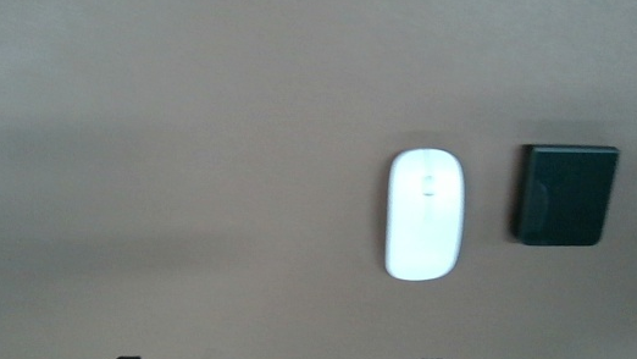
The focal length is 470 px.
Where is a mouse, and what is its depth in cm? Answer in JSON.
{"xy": [425, 211], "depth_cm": 36.7}
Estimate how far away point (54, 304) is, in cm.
40.4
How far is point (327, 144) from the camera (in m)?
0.375
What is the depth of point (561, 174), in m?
0.379
